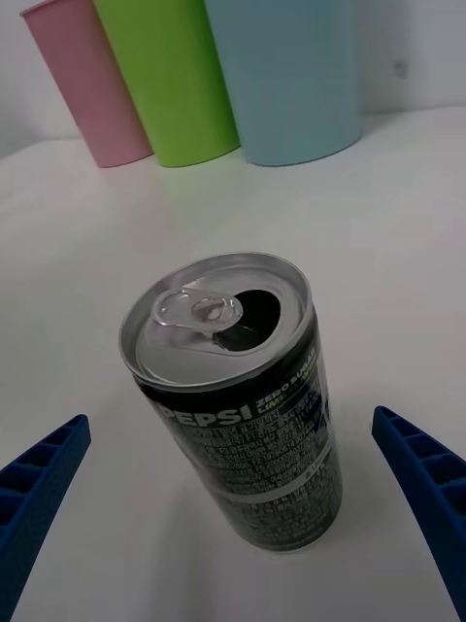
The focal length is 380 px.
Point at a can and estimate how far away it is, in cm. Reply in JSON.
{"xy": [238, 365], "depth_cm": 8.7}
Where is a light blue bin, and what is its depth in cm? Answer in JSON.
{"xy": [288, 81], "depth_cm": 38.4}
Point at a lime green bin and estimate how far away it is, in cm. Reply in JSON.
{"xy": [170, 65], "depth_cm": 45.9}
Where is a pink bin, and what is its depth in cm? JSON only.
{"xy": [75, 46], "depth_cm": 52.4}
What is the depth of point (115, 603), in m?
0.14
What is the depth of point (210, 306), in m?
0.10
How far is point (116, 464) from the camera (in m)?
0.19
